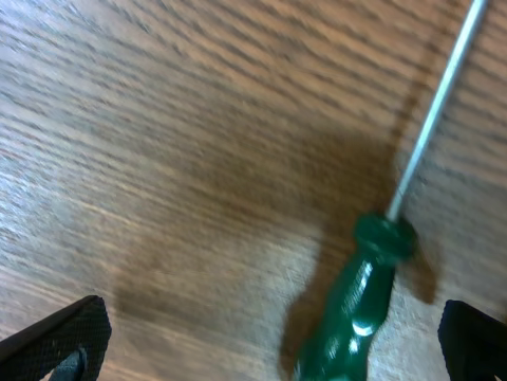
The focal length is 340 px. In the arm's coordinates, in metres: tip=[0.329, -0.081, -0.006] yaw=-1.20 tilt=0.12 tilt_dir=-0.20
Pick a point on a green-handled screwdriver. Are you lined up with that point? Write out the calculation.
Green-handled screwdriver: at (334, 352)
Going straight down, the gripper lands at: (271, 299)
Offset right in the picture ~ 0.016 m
Offset up in the picture ~ -0.006 m
Picture right, in the arm's axes = (cos(yaw), sin(yaw)) = (cos(-1.20), sin(-1.20)) = (0.362, -0.932)
Picture up, in the arm's axes = (-sin(yaw), cos(yaw)) = (0.932, 0.362)
Move = offset right * picture right + offset up * picture up = 0.016 * (0.362, -0.932) + (-0.006) * (0.932, 0.362) = (0.000, -0.017) m
Goal = tip + move = (0.329, -0.081) + (0.000, -0.017) = (0.329, -0.098) m
Distance to move = sqrt(0.000**2 + (-0.017)**2) = 0.017 m
Lined up (within 0.02 m)? 0.017 < 0.02, so yes
